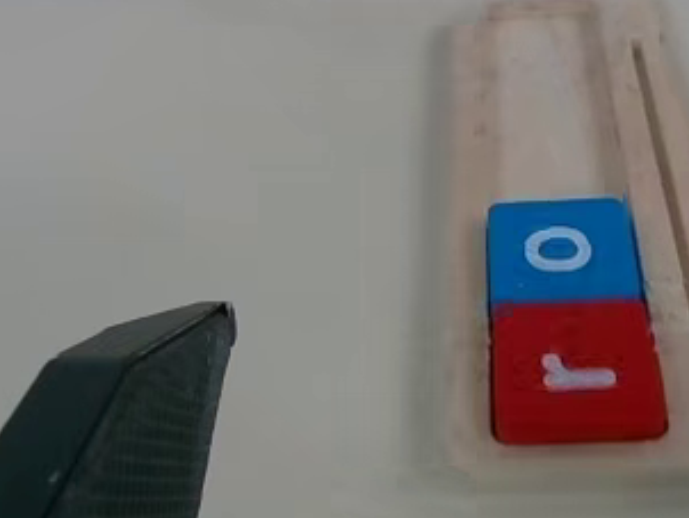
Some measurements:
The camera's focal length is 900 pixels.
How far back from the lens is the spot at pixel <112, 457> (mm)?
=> About 72 millimeters.
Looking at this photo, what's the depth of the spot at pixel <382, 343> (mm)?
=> About 194 millimeters.
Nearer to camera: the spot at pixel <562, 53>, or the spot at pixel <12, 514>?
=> The spot at pixel <12, 514>.
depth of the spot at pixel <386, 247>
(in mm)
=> About 217 millimeters.
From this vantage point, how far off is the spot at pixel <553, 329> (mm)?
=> About 174 millimeters.
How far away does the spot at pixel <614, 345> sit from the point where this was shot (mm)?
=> About 169 millimeters.
